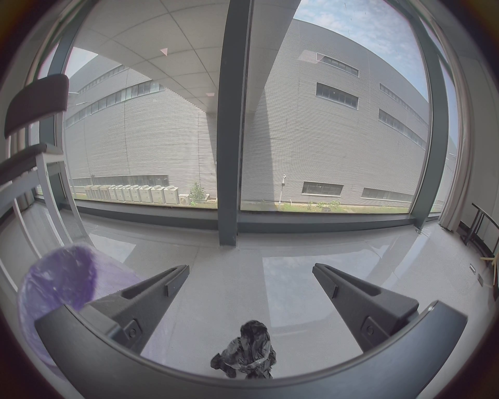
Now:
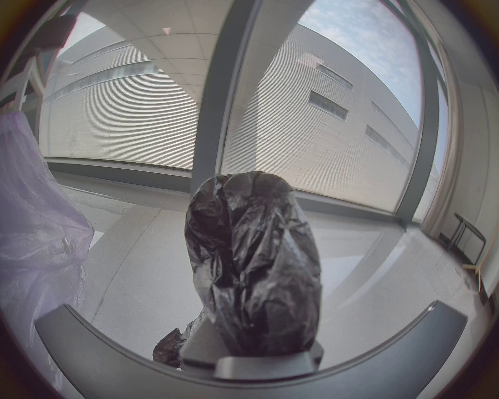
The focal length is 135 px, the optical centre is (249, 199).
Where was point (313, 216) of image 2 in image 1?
[324, 237]
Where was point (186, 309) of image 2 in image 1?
[231, 321]
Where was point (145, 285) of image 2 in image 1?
[204, 309]
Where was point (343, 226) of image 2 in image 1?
[352, 242]
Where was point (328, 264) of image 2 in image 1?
hidden
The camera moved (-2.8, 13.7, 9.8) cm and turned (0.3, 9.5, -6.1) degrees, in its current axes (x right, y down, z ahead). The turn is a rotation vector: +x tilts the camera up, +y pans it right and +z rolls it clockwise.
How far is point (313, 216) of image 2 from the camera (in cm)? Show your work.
Match in image 1: (324, 237)
Lens distortion: too large to triangulate
Estimated depth: about 51.8 cm
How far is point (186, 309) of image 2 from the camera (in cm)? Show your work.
Match in image 1: (231, 321)
Lens distortion: too large to triangulate
Estimated depth: about 14.6 cm
